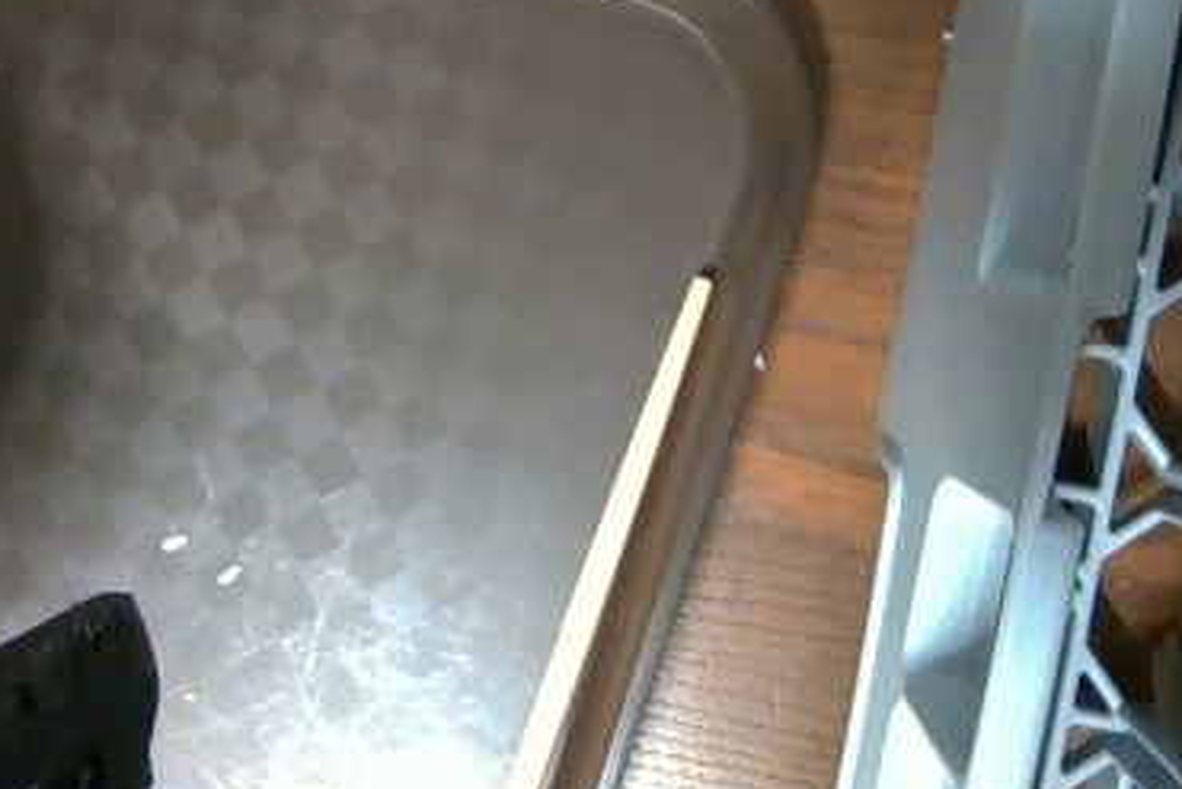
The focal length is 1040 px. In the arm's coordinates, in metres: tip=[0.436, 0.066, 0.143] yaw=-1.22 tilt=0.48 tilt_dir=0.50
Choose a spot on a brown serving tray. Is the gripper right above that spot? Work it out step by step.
Brown serving tray: pixel (228, 142)
Going straight down, the gripper lands at: (691, 485)
Error right in the image ≈ -0.112 m
Error up in the image ≈ 0.080 m
Image right, in the arm's axes = (cos(yaw), sin(yaw)) = (cos(-1.22), sin(-1.22)) = (0.344, -0.939)
Image up, in the arm's axes = (-sin(yaw), cos(yaw)) = (0.939, 0.344)
Move = error right · image right + error up · image up = -0.112 · (0.344, -0.939) + 0.080 · (0.939, 0.344) = (0.037, 0.133) m
New position = tip + move = (0.436, 0.066) + (0.037, 0.133) = (0.473, 0.199) m
Distance to move = √(0.037² + 0.133²) = 0.138 m
Lined up (within 0.02 m)? 0.138 ≥ 0.02, so no
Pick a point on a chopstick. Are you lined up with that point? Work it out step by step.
Chopstick: pixel (535, 758)
Going straight down, the gripper lands at: (691, 485)
Error right in the image ≈ -0.037 m
Error up in the image ≈ -0.065 m
Image right, in the arm's axes = (cos(yaw), sin(yaw)) = (cos(-1.22), sin(-1.22)) = (0.344, -0.939)
Image up, in the arm's axes = (-sin(yaw), cos(yaw)) = (0.939, 0.344)
Move = error right · image right + error up · image up = -0.037 · (0.344, -0.939) + (-0.065) · (0.939, 0.344) = (-0.074, 0.012) m
New position = tip + move = (0.436, 0.066) + (-0.074, 0.012) = (0.362, 0.078) m
Distance to move = √((-0.074)² + 0.012²) = 0.075 m
Lined up (within 0.02 m)? 0.075 ≥ 0.02, so no
